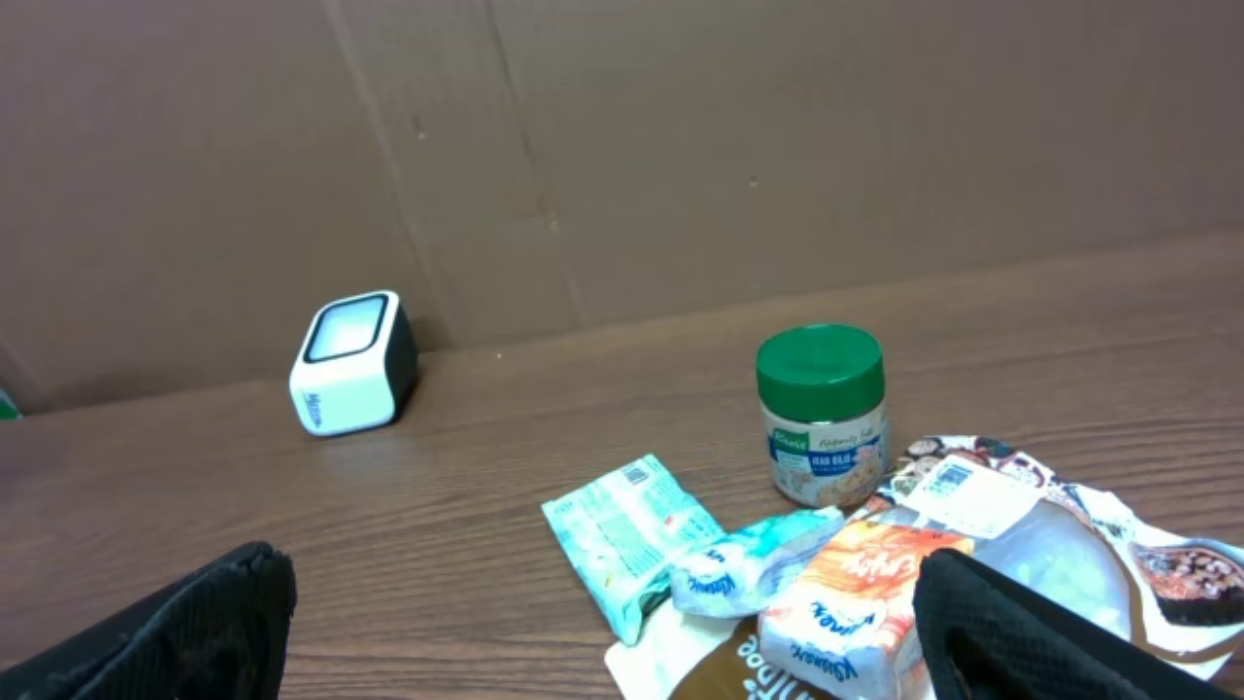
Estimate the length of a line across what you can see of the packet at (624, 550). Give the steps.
True size ≈ 7.1 cm
Edges: (582, 577), (699, 504)
Size in the image = √((699 − 582)² + (577 − 504)²) = 138 px
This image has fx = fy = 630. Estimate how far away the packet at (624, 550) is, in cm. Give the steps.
Depth = focal length × true size / size in the image = 630 × 7.1 / 138 = 32.4 cm
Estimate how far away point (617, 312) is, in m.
0.643
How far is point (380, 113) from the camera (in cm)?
58.6
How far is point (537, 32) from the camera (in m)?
0.535
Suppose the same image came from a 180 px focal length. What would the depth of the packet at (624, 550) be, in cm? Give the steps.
Depth = focal length × true size / size in the image = 180 × 7.1 / 138 = 9.3 cm
